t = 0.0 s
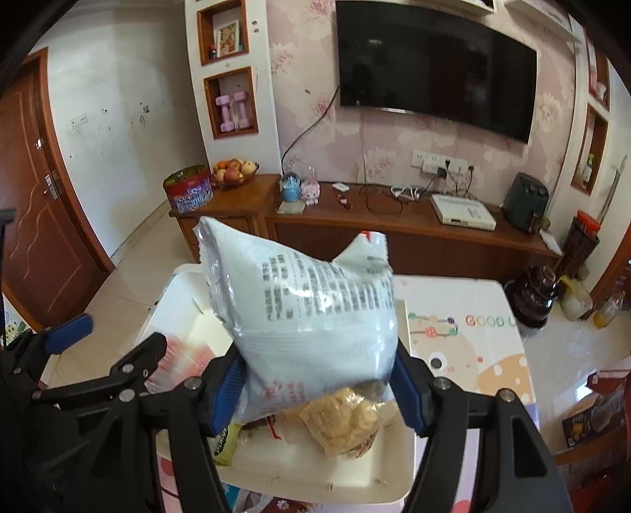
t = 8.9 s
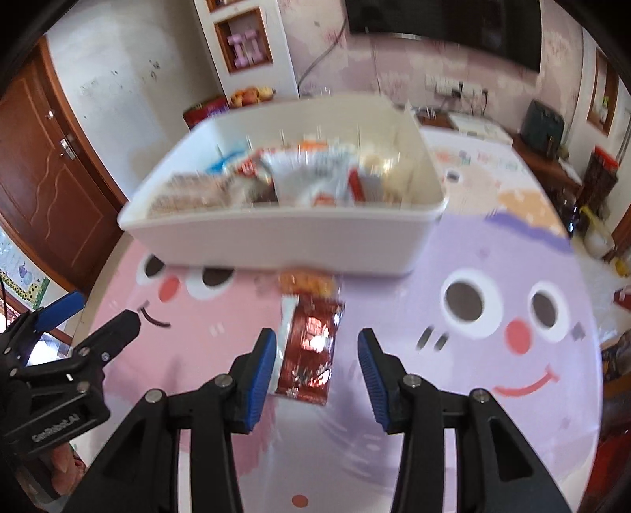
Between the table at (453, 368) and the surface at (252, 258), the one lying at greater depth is the surface at (252, 258).
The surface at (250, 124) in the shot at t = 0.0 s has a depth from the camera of one thousand seventy-four millimetres.
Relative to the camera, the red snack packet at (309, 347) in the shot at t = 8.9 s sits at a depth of one hundred fifty millimetres.
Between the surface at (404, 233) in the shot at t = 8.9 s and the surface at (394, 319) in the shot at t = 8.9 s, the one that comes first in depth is the surface at (404, 233) in the shot at t = 8.9 s.
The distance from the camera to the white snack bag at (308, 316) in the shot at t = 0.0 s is eighty-four millimetres.
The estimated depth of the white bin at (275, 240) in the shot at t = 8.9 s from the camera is one hundred seventy millimetres.
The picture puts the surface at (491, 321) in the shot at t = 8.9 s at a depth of one hundred sixty-one millimetres.
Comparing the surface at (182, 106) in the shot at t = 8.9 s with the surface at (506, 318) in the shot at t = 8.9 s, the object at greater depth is the surface at (182, 106) in the shot at t = 8.9 s.
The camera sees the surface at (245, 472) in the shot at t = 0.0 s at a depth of one hundred eighty-nine millimetres.
